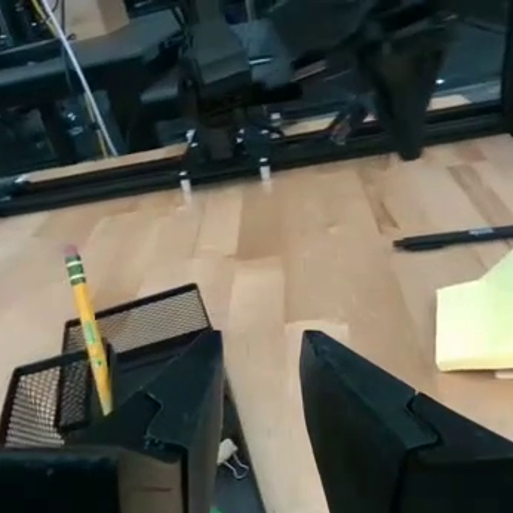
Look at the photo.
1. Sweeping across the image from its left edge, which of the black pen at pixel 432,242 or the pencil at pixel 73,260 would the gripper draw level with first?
the pencil
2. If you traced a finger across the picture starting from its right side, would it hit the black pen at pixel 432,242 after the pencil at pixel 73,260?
no
